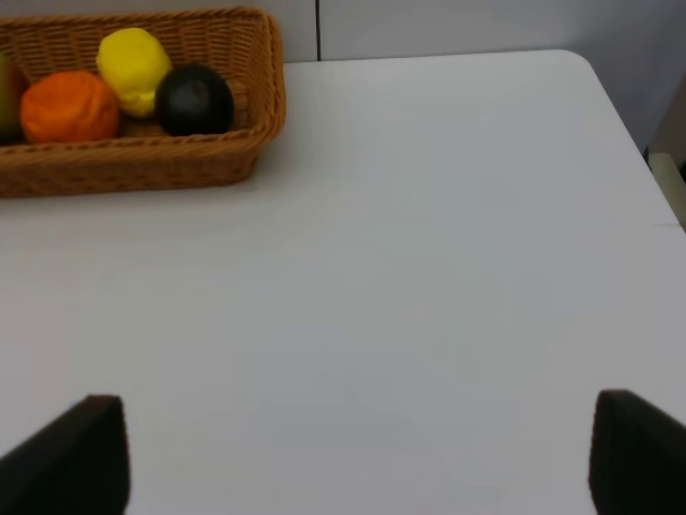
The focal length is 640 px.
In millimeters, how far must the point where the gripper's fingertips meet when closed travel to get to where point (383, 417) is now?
281

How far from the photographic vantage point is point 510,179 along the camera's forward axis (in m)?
0.537

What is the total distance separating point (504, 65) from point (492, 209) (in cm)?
21.0

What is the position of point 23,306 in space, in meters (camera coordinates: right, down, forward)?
(-0.221, 0.031, 0.452)

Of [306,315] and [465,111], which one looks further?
[465,111]

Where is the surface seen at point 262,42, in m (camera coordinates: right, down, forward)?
(-0.071, -0.194, 0.576)

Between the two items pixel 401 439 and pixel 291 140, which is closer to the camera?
pixel 401 439

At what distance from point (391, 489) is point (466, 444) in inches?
2.07

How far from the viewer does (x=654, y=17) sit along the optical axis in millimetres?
648

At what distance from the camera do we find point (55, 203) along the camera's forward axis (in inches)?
20.47

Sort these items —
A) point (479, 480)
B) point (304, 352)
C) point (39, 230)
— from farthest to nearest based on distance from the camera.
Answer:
point (39, 230) → point (304, 352) → point (479, 480)

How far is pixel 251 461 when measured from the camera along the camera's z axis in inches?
14.75

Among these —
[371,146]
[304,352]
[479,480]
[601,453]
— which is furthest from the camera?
[371,146]

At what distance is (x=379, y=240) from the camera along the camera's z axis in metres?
0.491

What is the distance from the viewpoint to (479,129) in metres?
0.582

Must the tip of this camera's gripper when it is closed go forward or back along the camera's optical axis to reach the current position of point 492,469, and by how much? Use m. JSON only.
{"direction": "forward", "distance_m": 0.252}

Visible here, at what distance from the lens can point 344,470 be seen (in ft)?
1.217

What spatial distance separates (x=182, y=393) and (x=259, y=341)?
0.059 metres

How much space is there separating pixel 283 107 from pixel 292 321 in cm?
16.8

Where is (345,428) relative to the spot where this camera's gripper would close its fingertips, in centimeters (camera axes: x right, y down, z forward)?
(-0.2, 6.9, 26.8)

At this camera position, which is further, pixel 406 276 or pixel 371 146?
pixel 371 146

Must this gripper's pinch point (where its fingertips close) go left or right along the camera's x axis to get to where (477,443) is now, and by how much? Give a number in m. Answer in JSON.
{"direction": "right", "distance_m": 0.075}

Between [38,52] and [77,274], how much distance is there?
0.782 feet

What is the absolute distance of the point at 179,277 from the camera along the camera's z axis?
469mm

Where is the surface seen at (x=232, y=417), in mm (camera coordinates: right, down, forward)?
(-67, 95, 394)

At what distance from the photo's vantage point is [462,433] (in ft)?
1.265

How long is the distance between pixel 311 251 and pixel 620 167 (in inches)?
10.73
